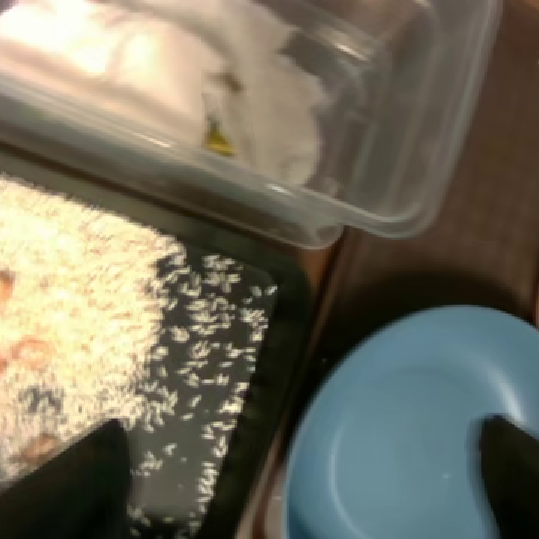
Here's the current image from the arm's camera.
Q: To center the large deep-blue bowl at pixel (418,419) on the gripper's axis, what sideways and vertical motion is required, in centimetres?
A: Move 7.6 centimetres right and 15.0 centimetres down.
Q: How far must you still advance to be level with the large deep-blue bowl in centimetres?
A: 16.6 centimetres or so.
